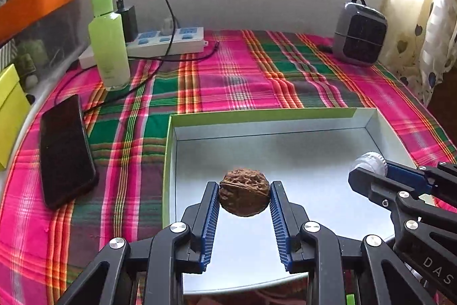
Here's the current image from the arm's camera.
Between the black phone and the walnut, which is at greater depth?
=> black phone
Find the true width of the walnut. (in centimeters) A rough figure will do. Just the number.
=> 3
